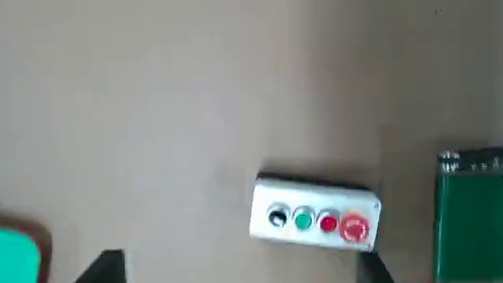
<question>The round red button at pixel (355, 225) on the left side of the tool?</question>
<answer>no</answer>
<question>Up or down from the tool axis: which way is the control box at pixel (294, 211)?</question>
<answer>down</answer>
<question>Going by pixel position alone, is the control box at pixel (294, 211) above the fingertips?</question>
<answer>yes</answer>
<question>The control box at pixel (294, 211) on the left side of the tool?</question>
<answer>no</answer>
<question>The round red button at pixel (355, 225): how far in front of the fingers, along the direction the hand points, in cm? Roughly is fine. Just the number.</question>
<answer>34</answer>
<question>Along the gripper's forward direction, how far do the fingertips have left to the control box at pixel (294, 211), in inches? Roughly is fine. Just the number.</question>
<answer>14</answer>
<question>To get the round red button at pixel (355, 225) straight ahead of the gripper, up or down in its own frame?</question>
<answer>down</answer>
